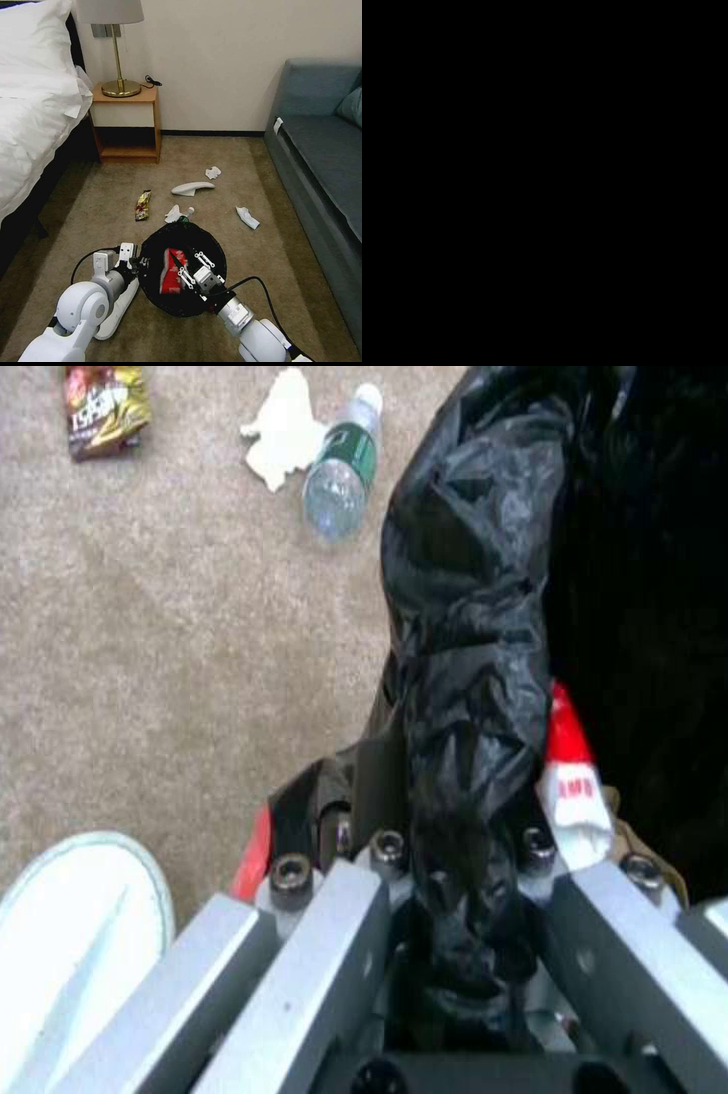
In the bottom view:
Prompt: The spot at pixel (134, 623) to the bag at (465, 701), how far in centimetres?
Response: 36.9 centimeters

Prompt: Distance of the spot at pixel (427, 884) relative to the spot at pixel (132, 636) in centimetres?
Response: 36.9 centimeters

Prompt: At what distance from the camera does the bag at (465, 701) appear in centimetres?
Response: 10.1 centimeters

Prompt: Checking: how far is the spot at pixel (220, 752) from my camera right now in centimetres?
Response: 38.4 centimeters

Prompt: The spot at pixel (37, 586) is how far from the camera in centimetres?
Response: 39.0 centimeters

